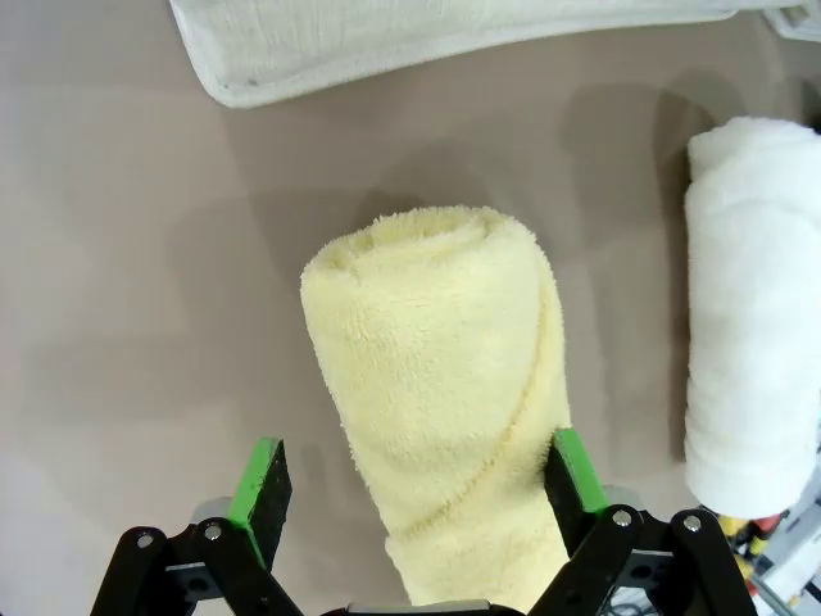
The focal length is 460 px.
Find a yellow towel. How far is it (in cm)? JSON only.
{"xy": [443, 386], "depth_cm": 12.4}
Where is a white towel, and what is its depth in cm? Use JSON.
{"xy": [756, 295], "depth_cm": 16.1}
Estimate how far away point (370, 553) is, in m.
0.220
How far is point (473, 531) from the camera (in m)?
0.134
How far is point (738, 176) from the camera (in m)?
0.152
